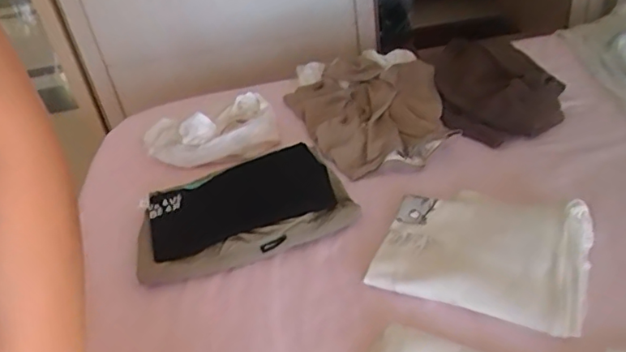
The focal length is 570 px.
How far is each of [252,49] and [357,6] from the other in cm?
28.9

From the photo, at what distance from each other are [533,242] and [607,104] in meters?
0.391

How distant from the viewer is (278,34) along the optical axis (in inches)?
56.75

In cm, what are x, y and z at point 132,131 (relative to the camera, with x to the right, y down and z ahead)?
(-32.2, -7.9, 101.2)

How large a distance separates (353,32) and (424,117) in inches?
23.76

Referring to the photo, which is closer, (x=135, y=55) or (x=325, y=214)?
(x=325, y=214)

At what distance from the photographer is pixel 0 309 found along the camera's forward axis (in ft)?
1.049

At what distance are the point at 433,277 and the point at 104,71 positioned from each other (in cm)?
113.5

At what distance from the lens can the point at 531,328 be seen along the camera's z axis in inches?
23.69

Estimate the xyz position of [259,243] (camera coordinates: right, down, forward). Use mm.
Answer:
(-70, 88, 732)

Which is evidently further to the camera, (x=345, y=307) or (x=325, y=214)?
(x=325, y=214)

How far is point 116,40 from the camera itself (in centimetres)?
144.0

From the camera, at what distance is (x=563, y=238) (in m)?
0.657

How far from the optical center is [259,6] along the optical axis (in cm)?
141.9

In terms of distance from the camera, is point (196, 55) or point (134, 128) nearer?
point (134, 128)

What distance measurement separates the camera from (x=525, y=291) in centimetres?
63.5

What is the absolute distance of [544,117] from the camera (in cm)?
92.4

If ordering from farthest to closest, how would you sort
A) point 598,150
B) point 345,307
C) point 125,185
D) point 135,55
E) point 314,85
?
1. point 135,55
2. point 314,85
3. point 125,185
4. point 598,150
5. point 345,307

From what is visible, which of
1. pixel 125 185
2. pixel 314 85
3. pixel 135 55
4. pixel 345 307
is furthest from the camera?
pixel 135 55

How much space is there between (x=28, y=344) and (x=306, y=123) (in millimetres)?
699

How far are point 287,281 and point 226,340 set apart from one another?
107 mm

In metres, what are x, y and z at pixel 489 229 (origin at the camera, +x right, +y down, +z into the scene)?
(0.221, 0.068, 0.709)

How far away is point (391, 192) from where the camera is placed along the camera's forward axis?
32.34 inches
